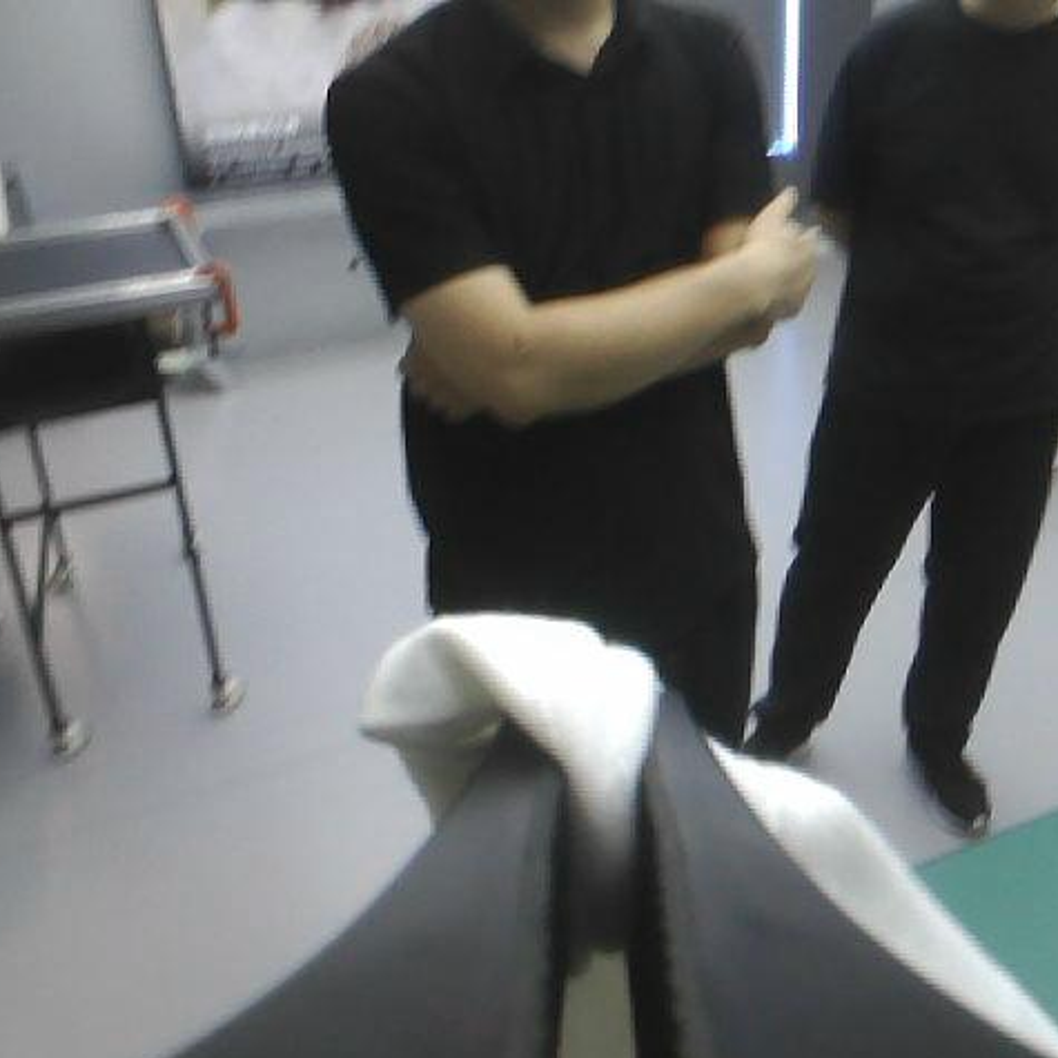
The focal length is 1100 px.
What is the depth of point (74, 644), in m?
3.15
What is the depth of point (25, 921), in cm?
219.1
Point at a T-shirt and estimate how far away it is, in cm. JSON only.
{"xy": [978, 145], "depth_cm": 148.6}
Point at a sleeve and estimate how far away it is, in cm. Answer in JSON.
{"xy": [742, 179], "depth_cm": 105.2}
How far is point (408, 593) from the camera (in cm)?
322.0
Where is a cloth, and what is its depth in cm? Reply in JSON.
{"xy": [584, 696], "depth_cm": 10.1}
